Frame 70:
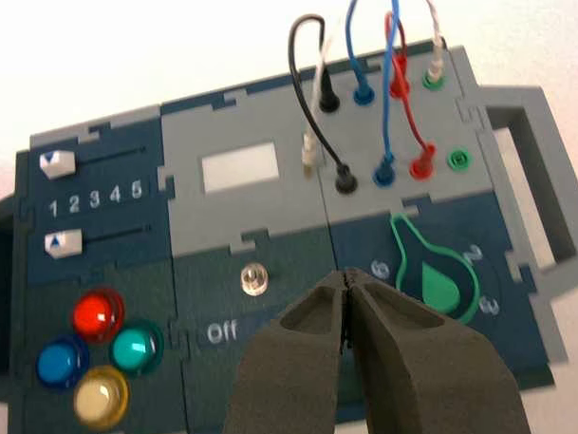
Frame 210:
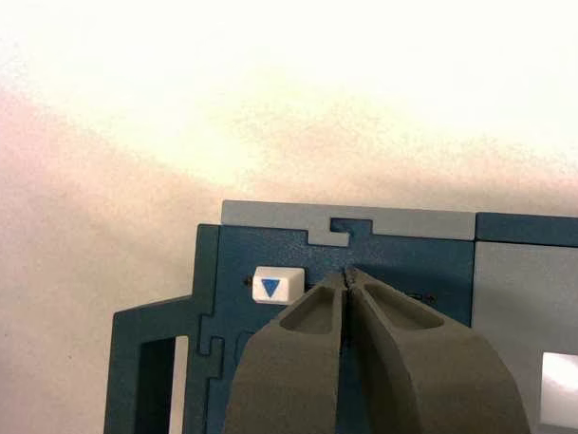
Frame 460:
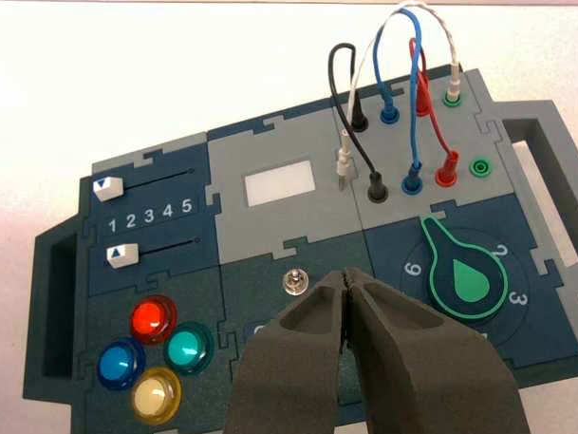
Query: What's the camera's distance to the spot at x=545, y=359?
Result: approximately 20.8 centimetres
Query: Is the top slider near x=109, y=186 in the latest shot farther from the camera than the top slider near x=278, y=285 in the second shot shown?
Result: yes
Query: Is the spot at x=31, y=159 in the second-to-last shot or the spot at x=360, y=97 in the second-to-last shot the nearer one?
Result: the spot at x=360, y=97 in the second-to-last shot
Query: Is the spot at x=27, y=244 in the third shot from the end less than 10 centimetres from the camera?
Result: no
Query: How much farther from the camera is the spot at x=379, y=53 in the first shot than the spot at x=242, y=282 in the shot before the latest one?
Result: 9.8 centimetres
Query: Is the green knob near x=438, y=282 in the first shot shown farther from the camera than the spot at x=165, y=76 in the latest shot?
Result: no
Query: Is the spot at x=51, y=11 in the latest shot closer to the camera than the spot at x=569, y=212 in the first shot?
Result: no
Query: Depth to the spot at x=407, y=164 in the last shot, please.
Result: approximately 26.7 centimetres
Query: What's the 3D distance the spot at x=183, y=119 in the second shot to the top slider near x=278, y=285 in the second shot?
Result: approximately 17.2 centimetres
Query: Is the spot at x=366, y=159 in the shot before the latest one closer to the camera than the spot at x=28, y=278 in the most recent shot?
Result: yes
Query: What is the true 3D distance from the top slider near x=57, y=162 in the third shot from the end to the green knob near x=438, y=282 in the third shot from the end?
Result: approximately 24.6 centimetres
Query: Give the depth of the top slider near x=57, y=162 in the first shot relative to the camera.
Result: approximately 27.2 centimetres
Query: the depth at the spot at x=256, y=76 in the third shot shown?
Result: approximately 43.8 centimetres
